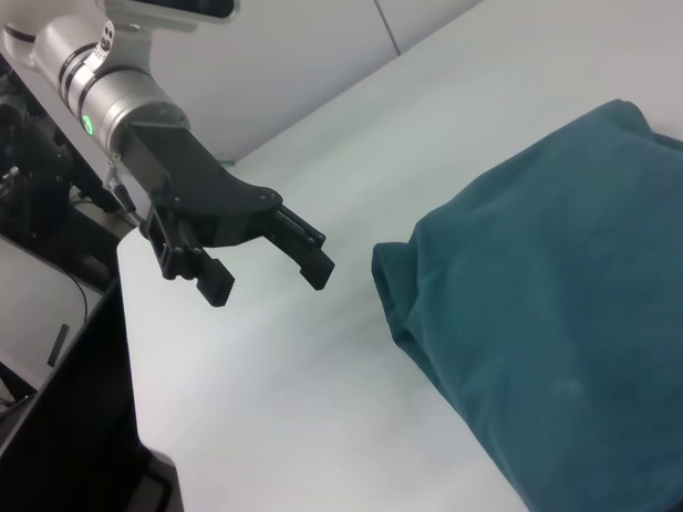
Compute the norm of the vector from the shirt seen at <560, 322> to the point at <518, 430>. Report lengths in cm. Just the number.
5.3
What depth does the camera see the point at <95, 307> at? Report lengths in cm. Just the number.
72.7
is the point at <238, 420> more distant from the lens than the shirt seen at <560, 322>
yes
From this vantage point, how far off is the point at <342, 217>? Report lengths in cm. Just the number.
58.8
